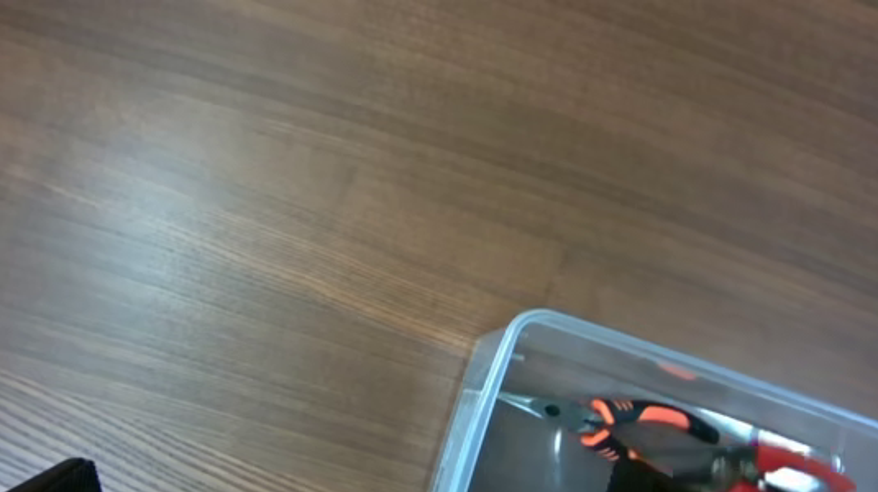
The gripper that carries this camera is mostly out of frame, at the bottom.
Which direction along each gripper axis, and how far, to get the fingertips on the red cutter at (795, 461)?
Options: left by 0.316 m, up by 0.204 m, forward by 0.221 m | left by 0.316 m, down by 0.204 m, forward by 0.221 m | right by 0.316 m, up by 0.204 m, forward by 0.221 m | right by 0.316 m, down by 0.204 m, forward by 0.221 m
right by 0.316 m, down by 0.204 m, forward by 0.221 m
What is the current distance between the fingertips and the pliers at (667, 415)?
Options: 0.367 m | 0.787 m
0.367 m
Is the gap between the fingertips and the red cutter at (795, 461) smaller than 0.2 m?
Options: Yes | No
No
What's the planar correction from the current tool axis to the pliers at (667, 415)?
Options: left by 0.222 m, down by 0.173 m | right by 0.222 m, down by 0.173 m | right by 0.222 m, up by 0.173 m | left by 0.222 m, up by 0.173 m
right by 0.222 m, down by 0.173 m
